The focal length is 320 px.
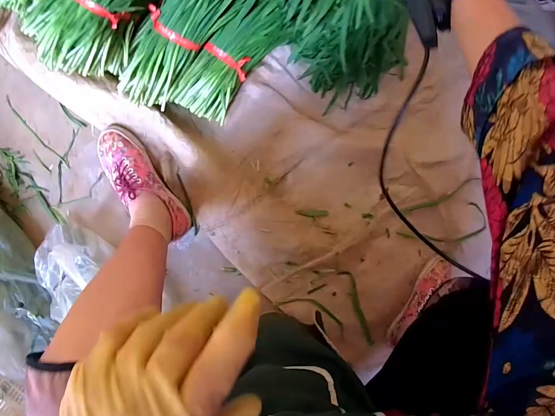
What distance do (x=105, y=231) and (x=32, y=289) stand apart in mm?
225

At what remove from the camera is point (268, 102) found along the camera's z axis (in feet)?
1.83

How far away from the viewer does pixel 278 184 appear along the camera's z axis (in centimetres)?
59.2

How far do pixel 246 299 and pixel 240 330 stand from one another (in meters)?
0.02

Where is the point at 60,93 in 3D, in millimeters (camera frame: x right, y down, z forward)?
(-419, -222, 498)

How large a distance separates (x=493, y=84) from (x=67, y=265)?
595 millimetres

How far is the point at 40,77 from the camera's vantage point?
474 millimetres

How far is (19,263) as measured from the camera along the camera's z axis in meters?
0.50

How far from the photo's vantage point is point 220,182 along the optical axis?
53.7 cm

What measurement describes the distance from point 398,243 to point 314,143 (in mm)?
285

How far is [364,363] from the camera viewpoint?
0.75 meters

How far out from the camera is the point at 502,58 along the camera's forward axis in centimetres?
16.8

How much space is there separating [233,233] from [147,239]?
17.8cm

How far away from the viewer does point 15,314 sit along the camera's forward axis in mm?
502

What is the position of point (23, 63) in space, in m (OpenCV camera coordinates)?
(-0.509, -0.292, 0.455)

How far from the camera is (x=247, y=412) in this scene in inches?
6.03

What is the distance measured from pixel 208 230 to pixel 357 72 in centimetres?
40.1

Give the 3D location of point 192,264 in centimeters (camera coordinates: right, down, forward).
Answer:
(-17.0, 11.7, 63.4)
